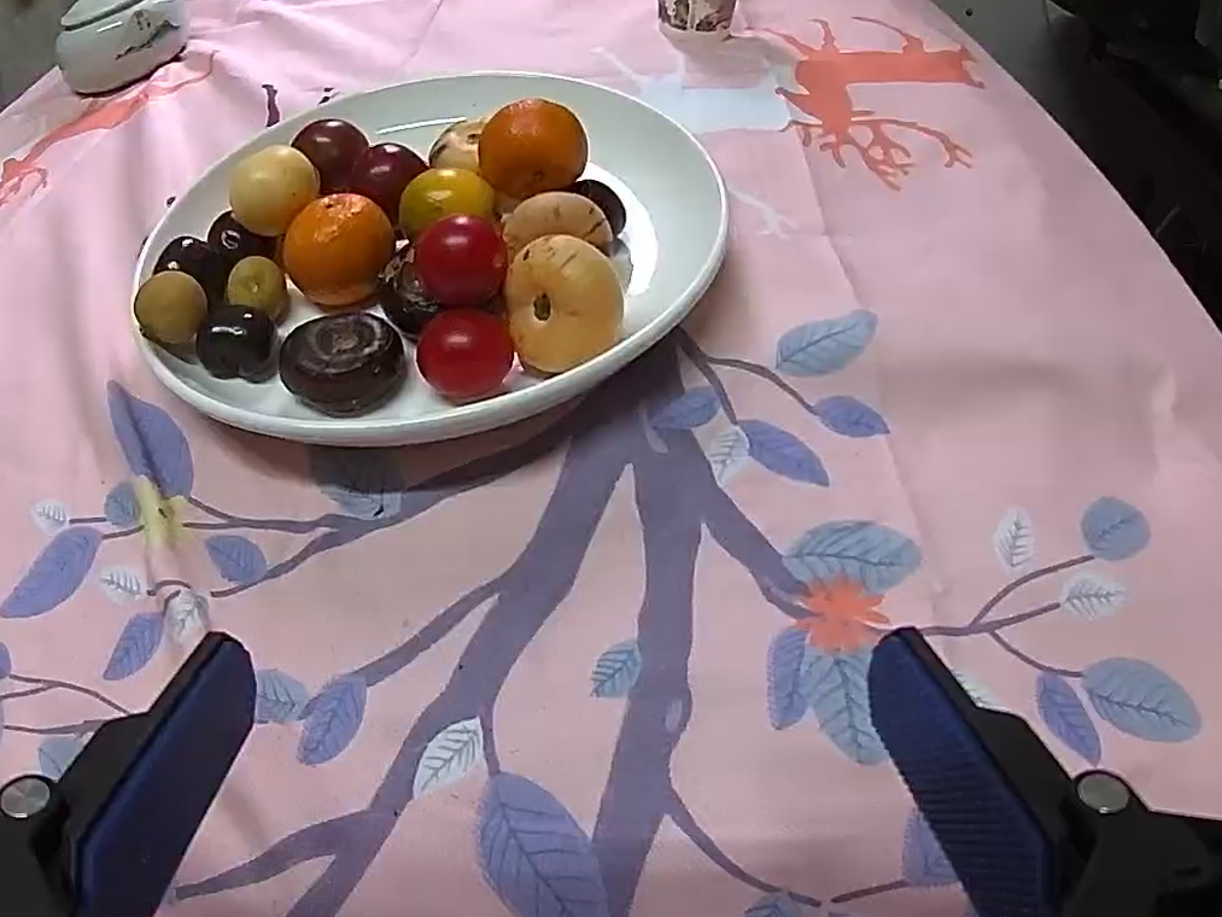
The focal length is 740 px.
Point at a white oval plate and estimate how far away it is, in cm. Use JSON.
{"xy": [645, 153], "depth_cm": 33.0}
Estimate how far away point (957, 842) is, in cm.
7.8
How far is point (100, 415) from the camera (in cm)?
26.7
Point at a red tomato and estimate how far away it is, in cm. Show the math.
Position in the image: (465, 355)
Edges: (416, 355), (513, 355)
Size in pixels = 513 − 416 = 97 px
True size ≈ 3.2 cm
Depth = focal length × true size / size in pixels = 740 × 3.2 / 97 = 24.4 cm
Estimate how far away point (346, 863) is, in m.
0.161
